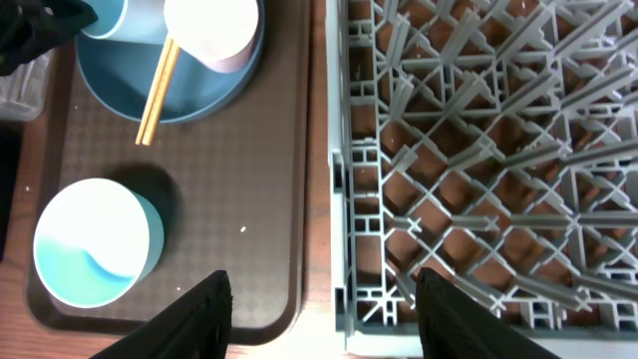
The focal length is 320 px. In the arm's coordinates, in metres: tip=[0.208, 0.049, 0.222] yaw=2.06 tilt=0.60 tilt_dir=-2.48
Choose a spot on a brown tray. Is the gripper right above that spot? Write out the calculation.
Brown tray: pixel (217, 174)
Where the gripper would land: (338, 257)
Offset right in the image ≈ -0.134 m
Offset up in the image ≈ 0.077 m
Image right, in the arm's axes = (cos(yaw), sin(yaw)) = (cos(2.06), sin(2.06)) = (-0.470, 0.883)
Image up, in the arm's axes = (-sin(yaw), cos(yaw)) = (-0.883, -0.470)
Move = offset right × image right + offset up × image up = -0.134 × (-0.470, 0.883) + 0.077 × (-0.883, -0.470) = (-0.005, -0.155) m
Target = tip + move = (0.208, 0.049) + (-0.005, -0.155) = (0.203, -0.106) m
Distance to move = √((-0.005)² + (-0.155)²) = 0.155 m
Lined up (within 0.02 m)? 0.155 ≥ 0.02, so no
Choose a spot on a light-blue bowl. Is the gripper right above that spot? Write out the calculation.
Light-blue bowl: pixel (118, 64)
Where the gripper would land: (338, 257)
Offset right in the image ≈ -0.252 m
Offset up in the image ≈ 0.200 m
Image right, in the arm's axes = (cos(yaw), sin(yaw)) = (cos(2.06), sin(2.06)) = (-0.470, 0.883)
Image up, in the arm's axes = (-sin(yaw), cos(yaw)) = (-0.883, -0.470)
Move = offset right × image right + offset up × image up = -0.252 × (-0.470, 0.883) + 0.200 × (-0.883, -0.470) = (-0.058, -0.317) m
Target = tip + move = (0.208, 0.049) + (-0.058, -0.317) = (0.150, -0.268) m
Distance to move = √((-0.058)² + (-0.317)²) = 0.322 m
Lined up (within 0.02 m)? 0.322 ≥ 0.02, so no
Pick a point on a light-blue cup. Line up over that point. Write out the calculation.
Light-blue cup: pixel (98, 242)
Where the gripper would land: (338, 257)
Offset right in the image ≈ -0.265 m
Offset up in the image ≈ 0.002 m
Image right, in the arm's axes = (cos(yaw), sin(yaw)) = (cos(2.06), sin(2.06)) = (-0.470, 0.883)
Image up, in the arm's axes = (-sin(yaw), cos(yaw)) = (-0.883, -0.470)
Move = offset right × image right + offset up × image up = -0.265 × (-0.470, 0.883) + 0.002 × (-0.883, -0.470) = (0.123, -0.235) m
Target = tip + move = (0.208, 0.049) + (0.123, -0.235) = (0.331, -0.186) m
Distance to move = √(0.123² + (-0.235)²) = 0.265 m
Lined up already (within 0.02 m)? 0.265 ≥ 0.02, so no
